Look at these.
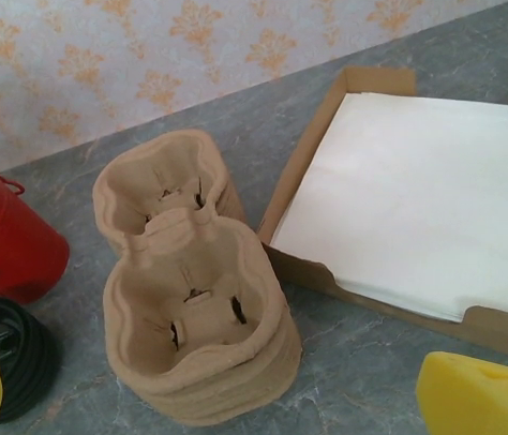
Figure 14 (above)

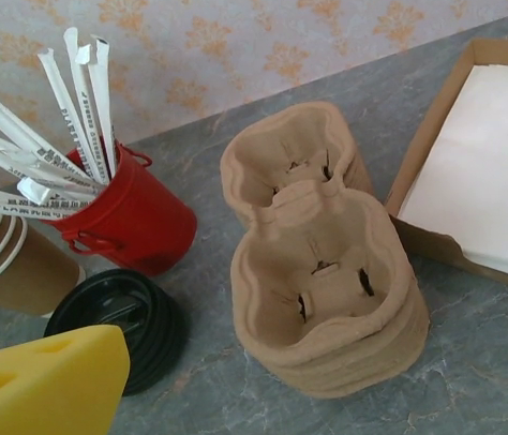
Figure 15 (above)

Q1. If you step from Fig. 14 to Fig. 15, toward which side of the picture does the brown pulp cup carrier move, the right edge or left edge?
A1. right edge

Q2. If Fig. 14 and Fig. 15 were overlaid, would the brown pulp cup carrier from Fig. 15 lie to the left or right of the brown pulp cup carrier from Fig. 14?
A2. right

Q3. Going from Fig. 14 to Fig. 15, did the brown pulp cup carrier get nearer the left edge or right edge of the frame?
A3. right edge

